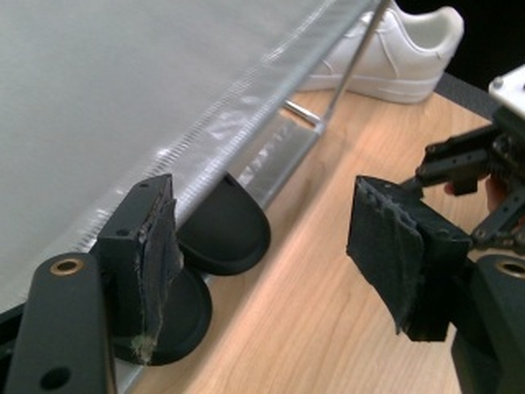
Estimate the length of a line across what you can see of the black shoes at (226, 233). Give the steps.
Real span ≈ 8.3 cm
Endpoints: (193, 267), (256, 204)
Span in the image = sqrt((256 - 193)^2 + (267 - 204)^2) = 89 px
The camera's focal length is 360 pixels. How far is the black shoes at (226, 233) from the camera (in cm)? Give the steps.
Distance from the camera = focal length * real span / span in the image = 360 * 8.3 / 89 = 33.6 cm
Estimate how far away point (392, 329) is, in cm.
32.7
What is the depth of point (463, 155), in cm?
27.4
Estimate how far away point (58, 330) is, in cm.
5.4
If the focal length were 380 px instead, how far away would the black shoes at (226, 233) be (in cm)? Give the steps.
Distance from the camera = focal length * real span / span in the image = 380 * 8.3 / 89 = 35.4 cm
